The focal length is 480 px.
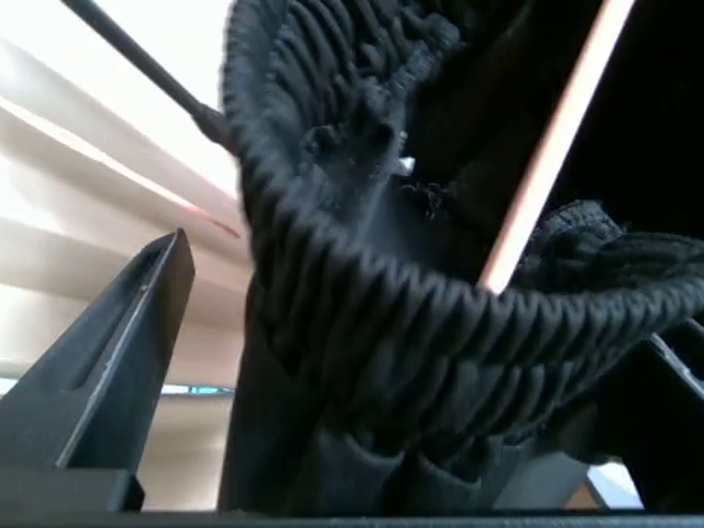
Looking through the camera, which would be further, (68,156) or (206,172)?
(206,172)

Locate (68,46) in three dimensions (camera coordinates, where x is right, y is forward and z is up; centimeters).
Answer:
(-37.0, 60.4, 28.5)

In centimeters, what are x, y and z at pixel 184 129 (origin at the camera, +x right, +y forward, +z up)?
(-30.5, 85.3, 24.4)

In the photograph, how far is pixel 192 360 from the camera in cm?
95.9

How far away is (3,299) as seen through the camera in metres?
0.608

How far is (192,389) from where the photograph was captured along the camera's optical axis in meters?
0.944

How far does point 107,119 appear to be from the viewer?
2.248 ft

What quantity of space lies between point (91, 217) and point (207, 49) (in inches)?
15.08

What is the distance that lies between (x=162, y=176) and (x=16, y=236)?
288 millimetres

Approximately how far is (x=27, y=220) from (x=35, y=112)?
14.4 cm

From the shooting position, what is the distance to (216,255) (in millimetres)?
1065

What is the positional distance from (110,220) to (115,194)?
2.12 inches

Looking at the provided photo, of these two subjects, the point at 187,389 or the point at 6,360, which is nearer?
the point at 6,360

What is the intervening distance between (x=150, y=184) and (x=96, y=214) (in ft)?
0.403

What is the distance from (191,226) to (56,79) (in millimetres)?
411

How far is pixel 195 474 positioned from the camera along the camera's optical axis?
3.294ft

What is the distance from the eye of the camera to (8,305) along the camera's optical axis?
61.3 centimetres

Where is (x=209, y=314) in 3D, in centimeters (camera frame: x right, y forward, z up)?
(-31.3, 103.1, -11.1)

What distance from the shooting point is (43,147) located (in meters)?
0.637

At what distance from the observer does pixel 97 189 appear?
75.7cm

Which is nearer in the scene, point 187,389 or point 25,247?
point 25,247
